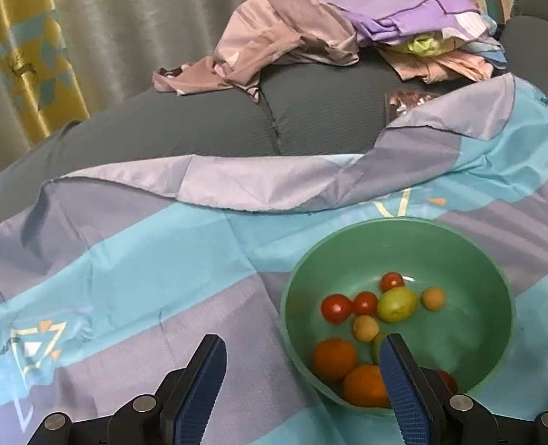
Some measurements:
Seen from the camera, the surface at (537, 130) lies further off than the surface at (422, 293) by about 137 millimetres.
The camera is separated from the surface at (270, 429) by 240 millimetres.
Measured in 3D, the distance from the surface at (422, 293) to the surface at (270, 429) is 211 millimetres.
The camera's distance to the surface at (281, 263) comes out to 392 millimetres.
The surface at (247, 185) appears at a camera distance of 505 millimetres.
The surface at (228, 434) appears at a camera distance of 252 millimetres.
The surface at (257, 46) lies at a distance from the surface at (281, 263) of about 379 millimetres.
The surface at (228, 434) and the surface at (247, 185) sit about 356 millimetres from each other.
